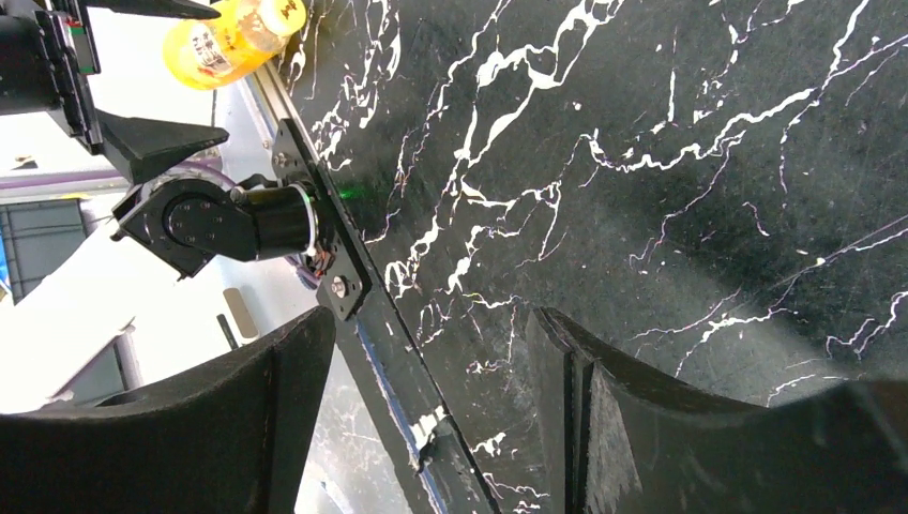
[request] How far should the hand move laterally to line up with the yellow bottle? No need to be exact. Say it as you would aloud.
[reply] left: nineteen centimetres
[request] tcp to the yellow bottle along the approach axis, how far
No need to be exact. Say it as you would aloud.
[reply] thirty-one centimetres
